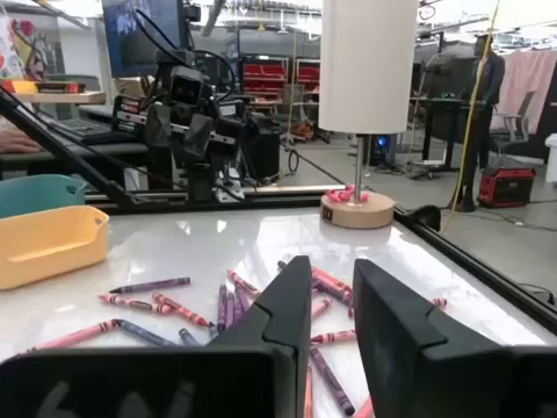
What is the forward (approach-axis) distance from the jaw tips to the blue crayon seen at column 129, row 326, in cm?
22.5 cm
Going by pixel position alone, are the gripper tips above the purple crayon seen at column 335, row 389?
yes
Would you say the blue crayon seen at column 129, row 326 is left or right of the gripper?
left
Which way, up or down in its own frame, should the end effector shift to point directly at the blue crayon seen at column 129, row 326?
down
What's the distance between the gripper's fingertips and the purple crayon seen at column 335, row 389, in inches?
10.3 in
